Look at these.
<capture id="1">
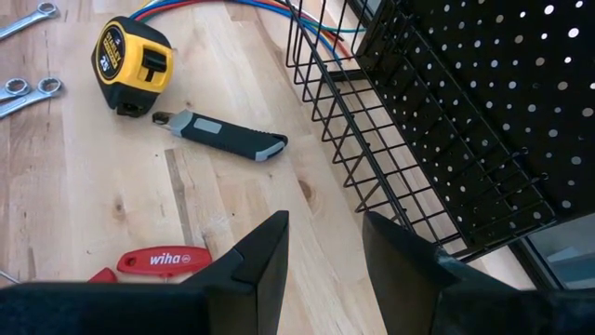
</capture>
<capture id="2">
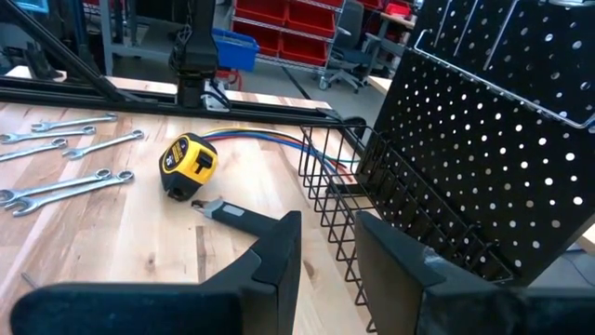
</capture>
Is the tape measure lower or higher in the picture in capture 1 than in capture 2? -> Higher.
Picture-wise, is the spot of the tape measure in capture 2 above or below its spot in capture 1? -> Below.
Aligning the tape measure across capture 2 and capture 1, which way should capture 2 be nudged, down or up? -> Up.
